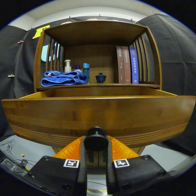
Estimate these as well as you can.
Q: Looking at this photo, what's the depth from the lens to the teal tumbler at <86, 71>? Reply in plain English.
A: I'd estimate 50.9 cm.
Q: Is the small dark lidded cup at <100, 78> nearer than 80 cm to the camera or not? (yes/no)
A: Yes
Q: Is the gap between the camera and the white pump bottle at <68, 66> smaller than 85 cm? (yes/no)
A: Yes
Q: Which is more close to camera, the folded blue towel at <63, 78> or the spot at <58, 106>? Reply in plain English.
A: I'd say the spot at <58, 106>.
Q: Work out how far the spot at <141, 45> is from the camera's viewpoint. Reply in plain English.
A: 39.9 cm from the camera.
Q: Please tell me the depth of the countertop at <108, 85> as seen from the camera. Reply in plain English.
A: I'd say 31.6 cm.
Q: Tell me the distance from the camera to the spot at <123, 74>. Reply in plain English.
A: Approximately 48.3 cm.
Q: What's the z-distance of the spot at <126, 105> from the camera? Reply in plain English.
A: It's about 13.3 cm away.
